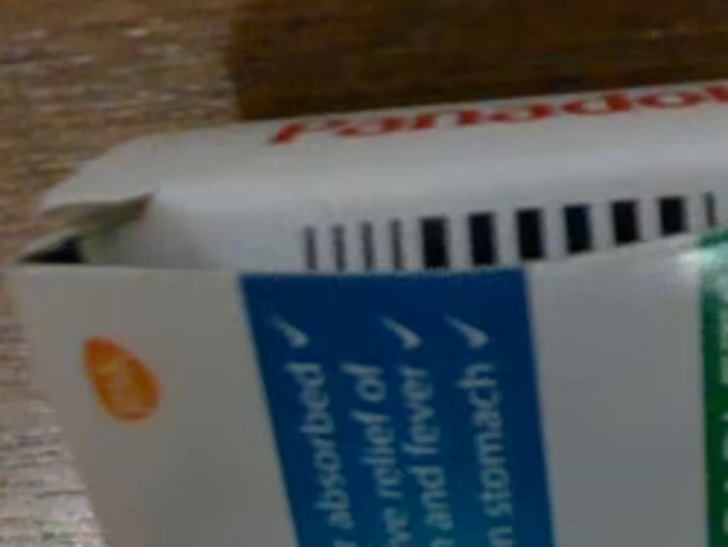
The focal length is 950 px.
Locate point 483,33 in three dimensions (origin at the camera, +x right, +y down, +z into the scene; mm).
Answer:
(9, -18, 72)

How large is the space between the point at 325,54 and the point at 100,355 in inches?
1.27

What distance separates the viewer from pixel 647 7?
0.227 ft

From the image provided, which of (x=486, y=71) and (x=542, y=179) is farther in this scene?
(x=486, y=71)

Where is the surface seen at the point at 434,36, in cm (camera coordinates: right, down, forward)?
(0.6, -1.8, 7.3)

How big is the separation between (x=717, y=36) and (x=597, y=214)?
2.9 cm

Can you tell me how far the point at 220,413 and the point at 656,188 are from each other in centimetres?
2.6

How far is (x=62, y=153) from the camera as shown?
3.27 inches

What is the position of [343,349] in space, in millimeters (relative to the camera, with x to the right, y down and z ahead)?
(-1, 4, 49)

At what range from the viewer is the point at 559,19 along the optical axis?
0.071m

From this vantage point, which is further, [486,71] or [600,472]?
[486,71]

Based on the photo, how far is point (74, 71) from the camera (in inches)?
3.15

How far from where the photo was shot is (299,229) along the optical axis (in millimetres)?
52

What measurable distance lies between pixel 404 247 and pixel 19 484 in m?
0.063

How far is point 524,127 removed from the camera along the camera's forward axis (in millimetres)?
54

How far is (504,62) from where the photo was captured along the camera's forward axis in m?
0.073

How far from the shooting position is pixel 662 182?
0.048m

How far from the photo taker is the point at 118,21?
0.255 feet

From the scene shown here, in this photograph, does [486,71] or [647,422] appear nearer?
[647,422]

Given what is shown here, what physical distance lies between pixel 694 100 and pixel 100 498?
0.136 ft
